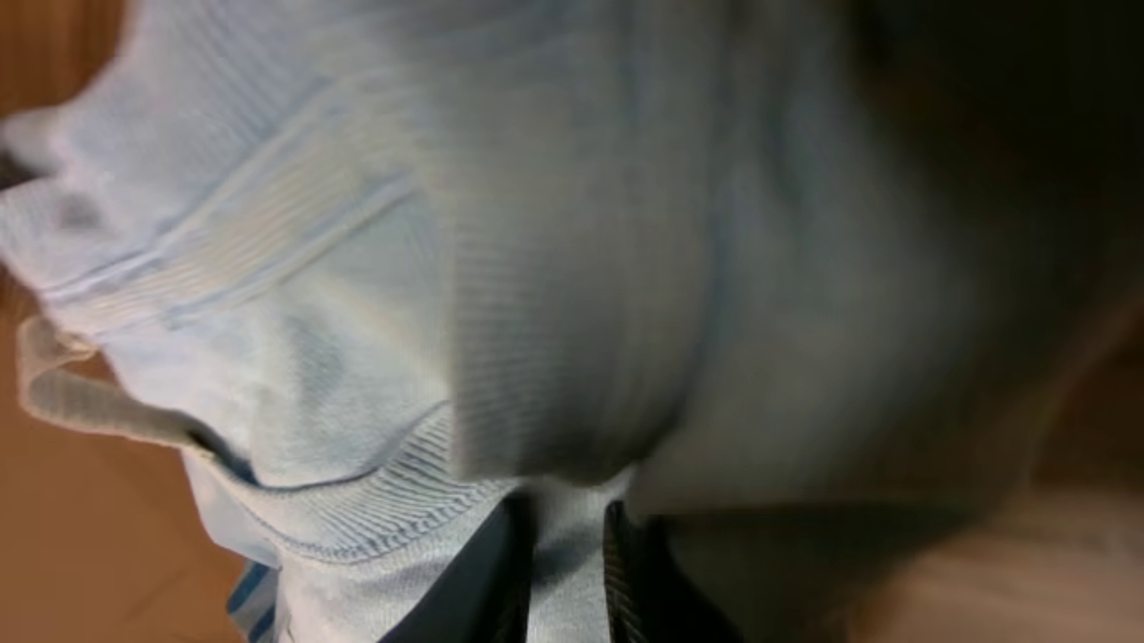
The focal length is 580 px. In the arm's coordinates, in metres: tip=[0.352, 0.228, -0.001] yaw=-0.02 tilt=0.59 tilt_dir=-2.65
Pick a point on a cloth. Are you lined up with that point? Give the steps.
Cloth: pixel (467, 247)
Where the gripper would land: (565, 531)
Offset right in the picture ≈ -0.020 m
Offset up in the picture ≈ 0.045 m
Picture right, in the arm's axes = (cos(yaw), sin(yaw)) = (cos(-0.02), sin(-0.02)) = (1.000, -0.020)
Picture up, in the arm's axes = (-sin(yaw), cos(yaw)) = (0.020, 1.000)
Move = offset right · picture right + offset up · picture up = -0.020 · (1.000, -0.020) + 0.045 · (0.020, 1.000) = (-0.019, 0.045) m
New position = tip + move = (0.352, 0.228) + (-0.019, 0.045) = (0.333, 0.273) m
Distance to move = √((-0.019)² + 0.045²) = 0.049 m
Lined up (within 0.02 m)? 0.049 ≥ 0.02, so no
